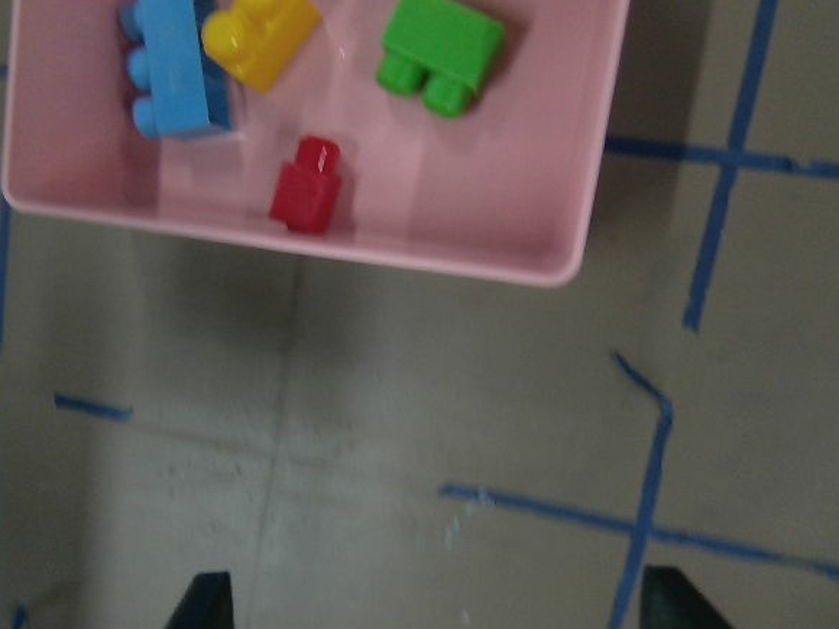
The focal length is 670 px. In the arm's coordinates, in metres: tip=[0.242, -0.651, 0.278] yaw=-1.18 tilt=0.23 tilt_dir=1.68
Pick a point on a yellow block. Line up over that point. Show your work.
Yellow block: pixel (253, 38)
Spot straight below the gripper: (501, 409)
Gap right in the image: about -0.134 m
Gap up in the image: about 0.226 m
Image right, in the arm's axes = (cos(yaw), sin(yaw)) = (cos(-1.18), sin(-1.18)) = (0.381, -0.925)
Image up, in the arm's axes = (-sin(yaw), cos(yaw)) = (0.925, 0.381)
Move = gap right * image right + gap up * image up = -0.134 * (0.381, -0.925) + 0.226 * (0.925, 0.381) = (0.158, 0.210) m
New position = tip + move = (0.242, -0.651) + (0.158, 0.210) = (0.400, -0.441) m
Length of the move = sqrt(0.158^2 + 0.210^2) = 0.263 m
Lined up before the move (within 0.02 m)? 0.263 >= 0.02, so no
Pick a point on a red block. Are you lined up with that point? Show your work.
Red block: pixel (308, 184)
Spot straight below the gripper: (501, 409)
Gap right in the image: about -0.115 m
Gap up in the image: about 0.147 m
Image right, in the arm's axes = (cos(yaw), sin(yaw)) = (cos(-1.18), sin(-1.18)) = (0.381, -0.925)
Image up, in the arm's axes = (-sin(yaw), cos(yaw)) = (0.925, 0.381)
Move = gap right * image right + gap up * image up = -0.115 * (0.381, -0.925) + 0.147 * (0.925, 0.381) = (0.092, 0.162) m
New position = tip + move = (0.242, -0.651) + (0.092, 0.162) = (0.334, -0.489) m
Length of the move = sqrt(0.092^2 + 0.162^2) = 0.186 m
Lined up (within 0.02 m)? 0.186 >= 0.02, so no
